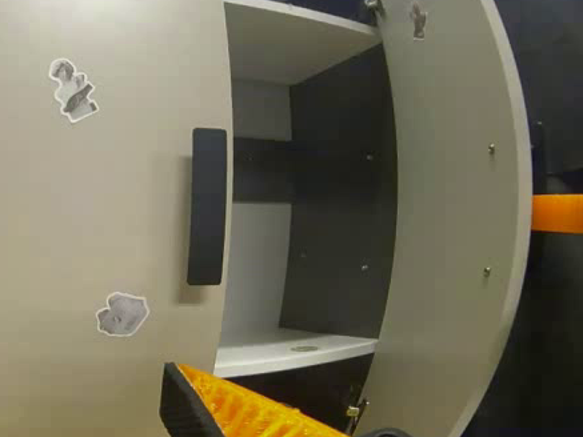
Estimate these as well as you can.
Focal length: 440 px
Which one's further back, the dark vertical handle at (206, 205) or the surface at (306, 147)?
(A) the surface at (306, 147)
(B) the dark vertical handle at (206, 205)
(A)
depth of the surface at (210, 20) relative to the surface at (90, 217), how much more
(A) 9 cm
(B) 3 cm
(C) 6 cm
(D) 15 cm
(C)
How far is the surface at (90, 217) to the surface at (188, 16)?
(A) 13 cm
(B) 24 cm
(B)
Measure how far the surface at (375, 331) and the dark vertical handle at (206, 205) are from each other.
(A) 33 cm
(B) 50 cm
(A)
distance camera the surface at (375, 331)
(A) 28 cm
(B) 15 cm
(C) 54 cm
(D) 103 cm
(C)
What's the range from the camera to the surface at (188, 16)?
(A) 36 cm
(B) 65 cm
(A)
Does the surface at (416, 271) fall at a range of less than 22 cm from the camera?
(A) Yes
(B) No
(B)
